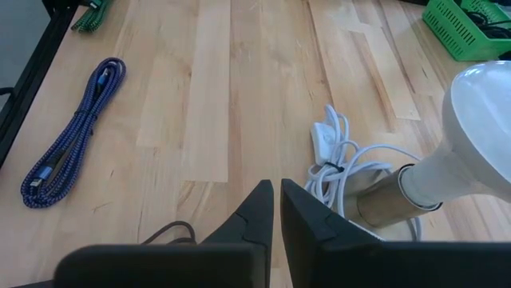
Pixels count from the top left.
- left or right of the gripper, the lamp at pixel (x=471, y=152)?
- right
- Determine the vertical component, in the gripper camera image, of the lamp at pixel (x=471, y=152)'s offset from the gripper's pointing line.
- 0.9 cm up
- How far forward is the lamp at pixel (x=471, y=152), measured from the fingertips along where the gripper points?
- around 1.9 cm
